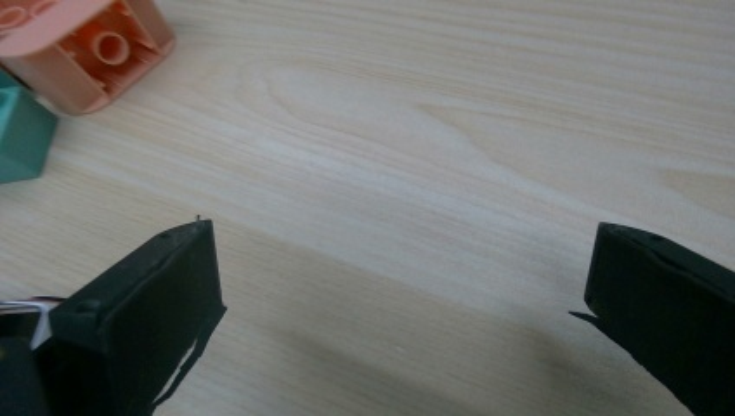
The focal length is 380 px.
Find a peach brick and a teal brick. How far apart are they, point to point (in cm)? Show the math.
Peach brick: pixel (89, 52), depth ≈ 15.3 cm
Teal brick: pixel (19, 130), depth ≈ 14.4 cm
Gap across the image ≈ 3.9 cm
Depth gap = 15.3 - 14.4 = 0.9 cm
Distance = √(gap across the image² + depth gap²) = √(3.9² + 0.9²) = 4.0 cm
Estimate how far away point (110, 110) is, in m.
0.164
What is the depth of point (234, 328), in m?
0.115
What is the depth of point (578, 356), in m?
0.104
